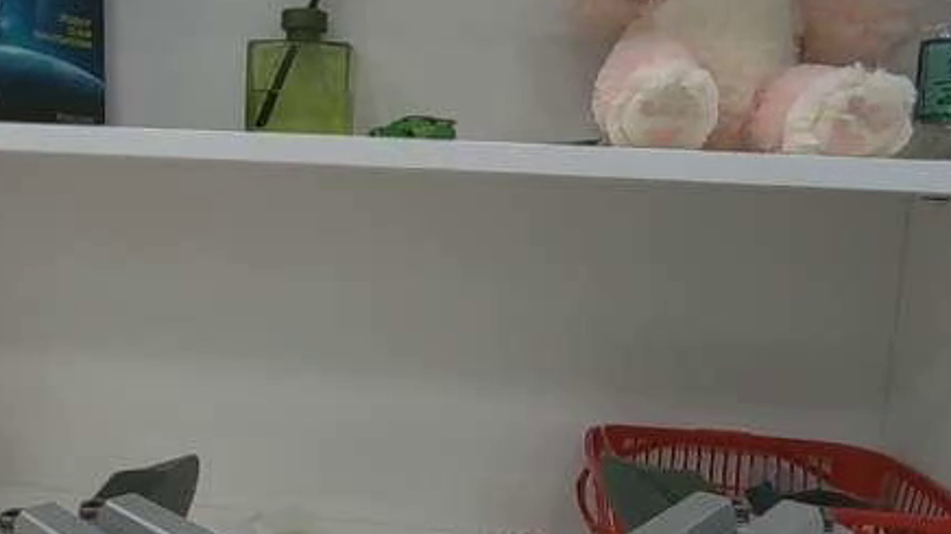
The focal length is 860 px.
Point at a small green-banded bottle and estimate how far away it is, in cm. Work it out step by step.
Pixel: (313, 101)
Endpoints: (247, 70), (350, 70)
Size in the image = 350 - 247 = 103 px
Actual size ~ 8.8 cm
Distance from the camera = focal length * actual size / size in the image = 860 * 8.8 / 103 = 73.5 cm
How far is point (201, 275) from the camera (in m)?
0.801
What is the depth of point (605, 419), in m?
0.758
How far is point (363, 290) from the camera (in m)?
0.779
